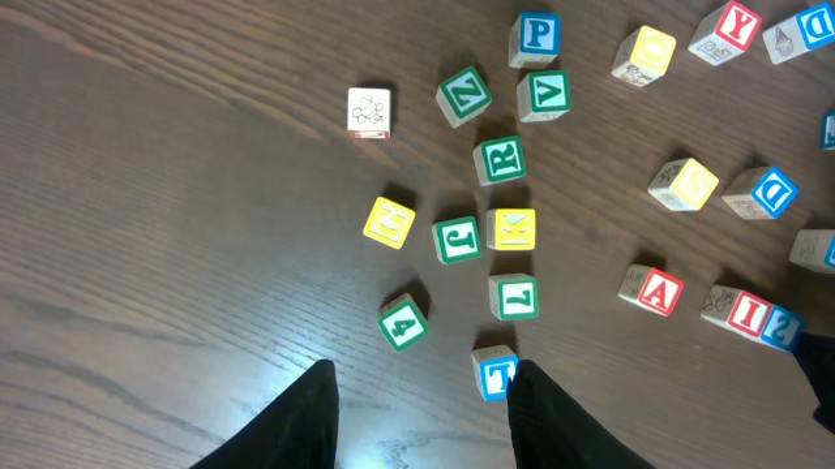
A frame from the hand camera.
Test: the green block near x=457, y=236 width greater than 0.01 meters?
Yes.
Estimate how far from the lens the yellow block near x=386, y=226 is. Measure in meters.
0.306 meters.
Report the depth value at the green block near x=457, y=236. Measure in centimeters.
31.0 centimeters.
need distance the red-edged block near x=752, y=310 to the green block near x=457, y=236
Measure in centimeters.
24.0 centimeters.
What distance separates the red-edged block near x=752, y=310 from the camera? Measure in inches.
12.9 inches.
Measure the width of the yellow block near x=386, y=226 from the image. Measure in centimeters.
3.0 centimeters.
